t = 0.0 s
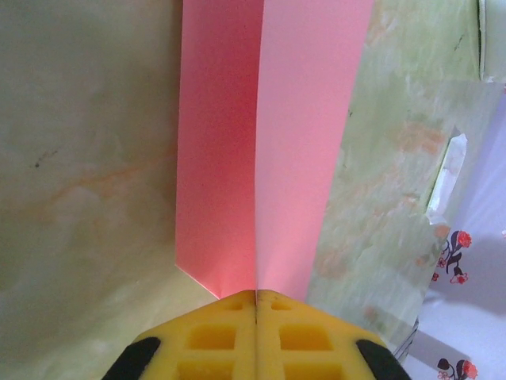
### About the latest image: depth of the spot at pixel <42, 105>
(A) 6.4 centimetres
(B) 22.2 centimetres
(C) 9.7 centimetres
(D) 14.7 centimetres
(A)

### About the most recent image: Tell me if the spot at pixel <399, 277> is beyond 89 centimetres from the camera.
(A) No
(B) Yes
(A)

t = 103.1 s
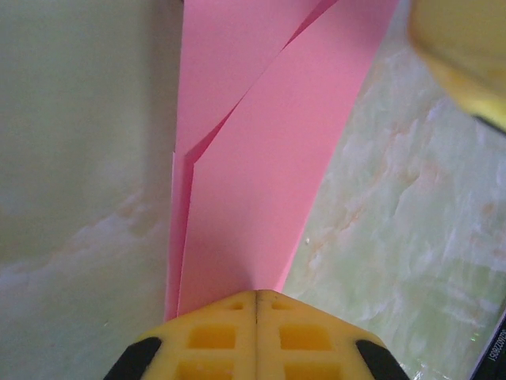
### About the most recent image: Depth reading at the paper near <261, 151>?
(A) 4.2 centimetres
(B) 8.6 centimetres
(B)

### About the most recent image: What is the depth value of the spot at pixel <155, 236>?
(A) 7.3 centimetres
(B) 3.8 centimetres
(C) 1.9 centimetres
(A)

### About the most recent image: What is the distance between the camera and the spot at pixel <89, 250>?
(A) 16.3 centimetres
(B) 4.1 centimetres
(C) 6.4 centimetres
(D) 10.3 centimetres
(C)

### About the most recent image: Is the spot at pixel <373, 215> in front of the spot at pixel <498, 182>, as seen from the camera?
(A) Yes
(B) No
(A)

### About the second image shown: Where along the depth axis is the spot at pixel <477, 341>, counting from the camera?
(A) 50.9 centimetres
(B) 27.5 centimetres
(B)

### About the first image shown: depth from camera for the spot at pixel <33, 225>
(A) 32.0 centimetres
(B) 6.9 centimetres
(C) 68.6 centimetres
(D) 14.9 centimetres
(B)

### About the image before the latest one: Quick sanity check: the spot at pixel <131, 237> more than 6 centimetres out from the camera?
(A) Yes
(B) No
(A)

